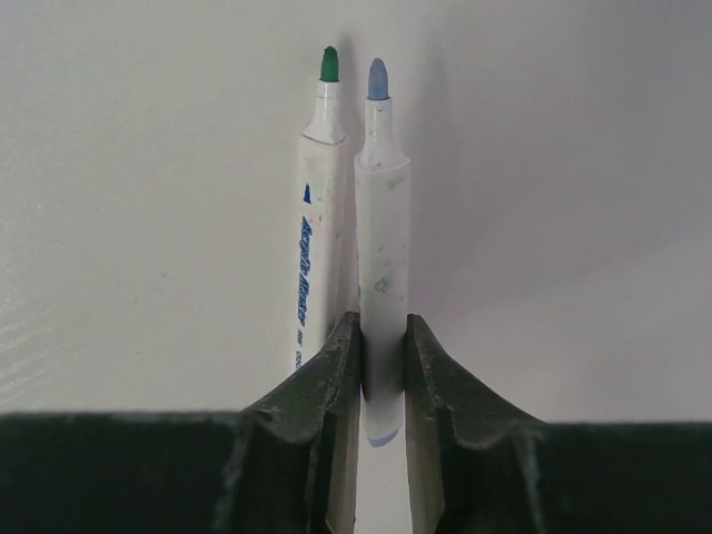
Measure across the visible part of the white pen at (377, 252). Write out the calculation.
Actual size ≈ 1.2 cm
Edge pixels: (357, 252), (407, 252)
Size in pixels = 407 - 357 = 50 px
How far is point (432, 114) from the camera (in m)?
0.13
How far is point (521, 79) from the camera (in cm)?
13.0
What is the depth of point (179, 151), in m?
0.11
